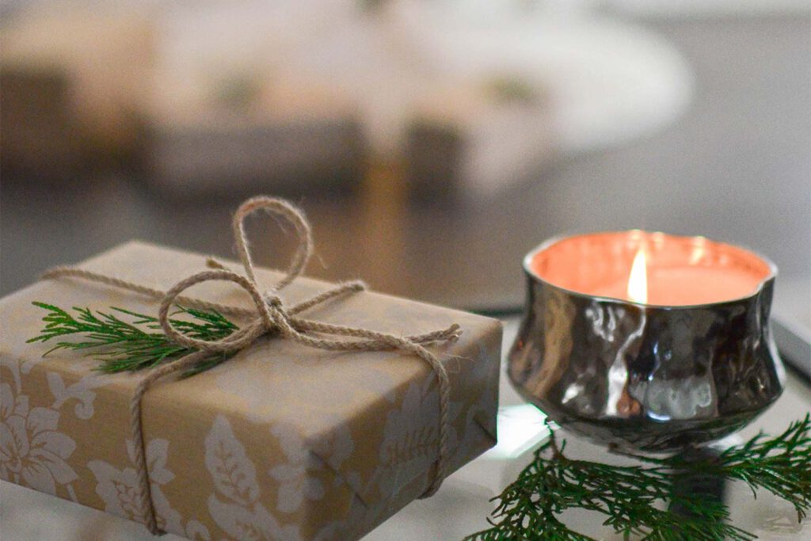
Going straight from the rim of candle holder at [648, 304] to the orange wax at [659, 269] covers 7.8 centimeters.
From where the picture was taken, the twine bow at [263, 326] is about 51.2 centimeters away.
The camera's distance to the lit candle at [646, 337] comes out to 50.8 centimeters.
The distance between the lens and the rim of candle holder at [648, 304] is 51.9 centimeters.
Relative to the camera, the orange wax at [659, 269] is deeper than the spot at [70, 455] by 9.3 centimeters.
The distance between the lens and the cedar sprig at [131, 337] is 50.9 centimeters.
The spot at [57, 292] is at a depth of 55.5 centimeters.
